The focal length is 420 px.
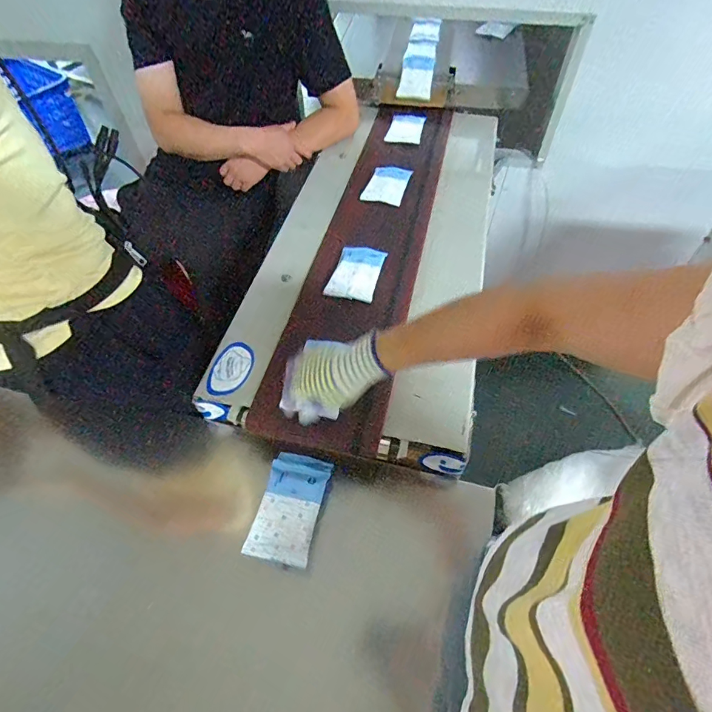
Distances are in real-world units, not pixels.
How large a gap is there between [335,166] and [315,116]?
4.94 inches

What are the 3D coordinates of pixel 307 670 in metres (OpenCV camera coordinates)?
(-0.110, 0.706, 0.950)

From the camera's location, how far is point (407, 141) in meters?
1.07

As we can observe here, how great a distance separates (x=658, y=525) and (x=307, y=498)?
442 millimetres

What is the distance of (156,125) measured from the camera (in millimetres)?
999

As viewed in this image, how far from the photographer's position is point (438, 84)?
1.09m

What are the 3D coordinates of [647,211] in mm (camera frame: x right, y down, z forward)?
(934, -462, 1356)

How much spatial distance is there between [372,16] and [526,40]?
42.2cm

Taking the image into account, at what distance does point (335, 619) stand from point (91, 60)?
1.62 m

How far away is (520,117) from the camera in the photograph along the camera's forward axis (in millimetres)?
1136

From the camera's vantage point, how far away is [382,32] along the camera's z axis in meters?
1.15

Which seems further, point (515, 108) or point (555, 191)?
point (555, 191)

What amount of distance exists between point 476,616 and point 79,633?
90.4cm

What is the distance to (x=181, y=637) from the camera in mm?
940

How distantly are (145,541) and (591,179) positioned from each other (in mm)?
1582

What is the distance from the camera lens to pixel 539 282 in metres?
0.41

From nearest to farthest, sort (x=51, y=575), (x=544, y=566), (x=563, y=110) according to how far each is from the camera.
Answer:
(x=544, y=566)
(x=51, y=575)
(x=563, y=110)

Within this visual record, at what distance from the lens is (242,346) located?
701 millimetres

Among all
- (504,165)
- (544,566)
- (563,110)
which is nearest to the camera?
(544,566)

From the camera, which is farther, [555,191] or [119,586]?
[555,191]

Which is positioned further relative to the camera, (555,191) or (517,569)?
(555,191)

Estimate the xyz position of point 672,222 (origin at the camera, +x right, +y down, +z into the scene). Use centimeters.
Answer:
(102.5, -43.3, 137.1)

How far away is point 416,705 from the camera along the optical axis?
927mm
